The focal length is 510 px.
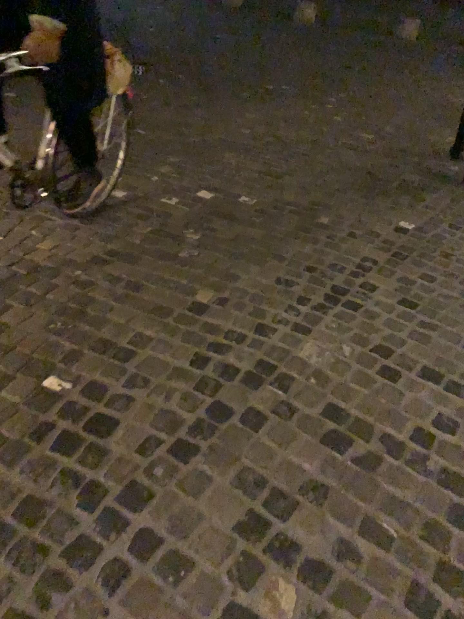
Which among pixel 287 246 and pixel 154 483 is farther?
pixel 287 246

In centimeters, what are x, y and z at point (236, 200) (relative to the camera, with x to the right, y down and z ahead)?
(4, -65, 329)

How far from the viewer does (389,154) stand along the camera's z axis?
4.51m

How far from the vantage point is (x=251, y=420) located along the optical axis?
5.56 feet

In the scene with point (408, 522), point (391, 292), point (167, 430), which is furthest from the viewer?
point (391, 292)

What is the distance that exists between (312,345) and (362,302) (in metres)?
0.48

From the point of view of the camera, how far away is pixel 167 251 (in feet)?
8.55

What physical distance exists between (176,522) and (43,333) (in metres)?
0.93

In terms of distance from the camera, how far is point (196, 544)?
4.29 feet

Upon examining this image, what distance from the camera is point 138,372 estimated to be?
71.6 inches

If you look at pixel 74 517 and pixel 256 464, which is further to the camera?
pixel 256 464

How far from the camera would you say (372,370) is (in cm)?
199

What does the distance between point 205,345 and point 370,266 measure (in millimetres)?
1171

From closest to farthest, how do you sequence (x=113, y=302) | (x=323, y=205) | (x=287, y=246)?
1. (x=113, y=302)
2. (x=287, y=246)
3. (x=323, y=205)

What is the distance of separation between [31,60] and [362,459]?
1.90 meters

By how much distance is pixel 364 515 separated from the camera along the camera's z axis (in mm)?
1440

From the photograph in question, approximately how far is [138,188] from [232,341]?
1624 millimetres

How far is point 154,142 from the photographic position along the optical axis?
13.6 ft

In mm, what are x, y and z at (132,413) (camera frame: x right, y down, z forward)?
(-315, 355, 1652)

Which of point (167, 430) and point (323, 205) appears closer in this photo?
point (167, 430)

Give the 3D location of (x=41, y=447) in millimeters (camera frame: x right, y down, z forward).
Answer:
(-552, 420, 1495)

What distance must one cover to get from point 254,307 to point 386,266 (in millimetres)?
907

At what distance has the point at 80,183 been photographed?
117 inches
